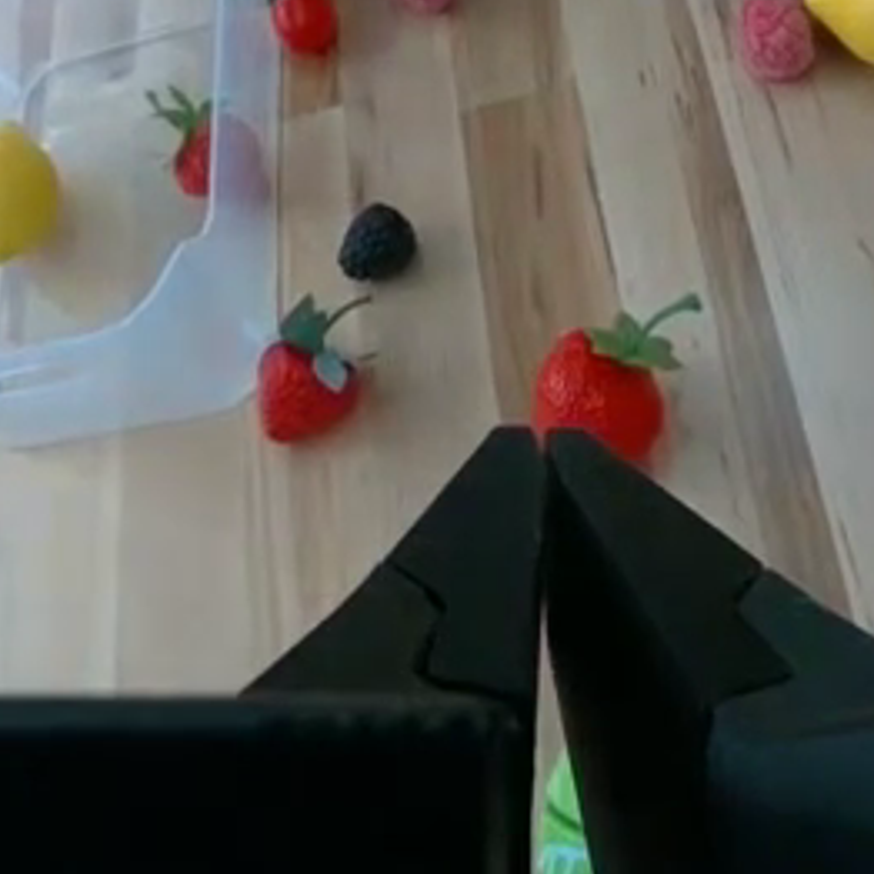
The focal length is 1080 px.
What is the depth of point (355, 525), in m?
0.327
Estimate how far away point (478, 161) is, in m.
0.369
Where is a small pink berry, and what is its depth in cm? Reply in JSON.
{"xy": [772, 15], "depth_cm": 34.1}
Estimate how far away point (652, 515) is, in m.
0.083
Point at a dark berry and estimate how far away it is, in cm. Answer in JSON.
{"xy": [378, 248], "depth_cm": 35.0}
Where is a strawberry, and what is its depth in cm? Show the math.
Position in the image: (595, 398)
Endpoints: (554, 345), (656, 376)
Apparent size = √((656 - 554)² + (376 - 345)²) = 107 px
True size ≈ 3.0 cm
Depth = focal length · true size / apparent size = 1080 · 3.0 / 107 = 30.3 cm
